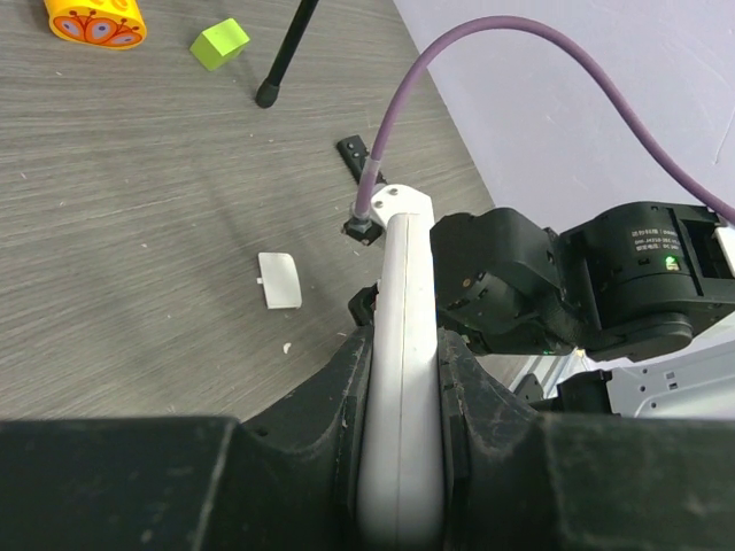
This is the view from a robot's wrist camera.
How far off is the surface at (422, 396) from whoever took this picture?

The depth is 10.3 cm.

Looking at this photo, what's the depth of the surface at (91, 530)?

3.1 cm.

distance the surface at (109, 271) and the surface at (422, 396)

Close to 29.6 cm.

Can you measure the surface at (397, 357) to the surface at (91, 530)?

They're about 8.6 cm apart.

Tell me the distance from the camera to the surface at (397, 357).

It's roughly 11.4 cm from the lens.

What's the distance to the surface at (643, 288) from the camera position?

The depth is 24.8 cm.

